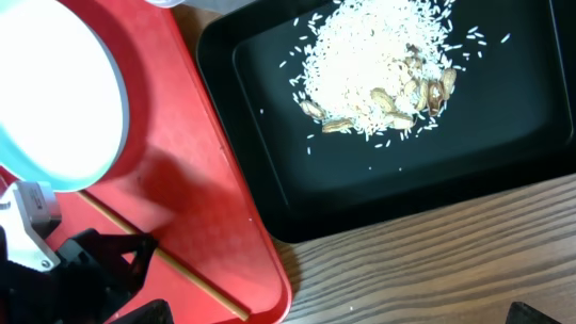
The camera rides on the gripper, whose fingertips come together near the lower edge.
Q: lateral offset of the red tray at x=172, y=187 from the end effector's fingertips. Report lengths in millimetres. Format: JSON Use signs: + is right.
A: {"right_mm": -168}
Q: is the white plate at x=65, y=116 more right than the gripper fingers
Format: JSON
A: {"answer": false}
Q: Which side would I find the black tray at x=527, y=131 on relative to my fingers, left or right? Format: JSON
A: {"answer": "right"}
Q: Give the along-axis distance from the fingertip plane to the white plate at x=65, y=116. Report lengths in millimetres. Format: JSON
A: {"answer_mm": 271}
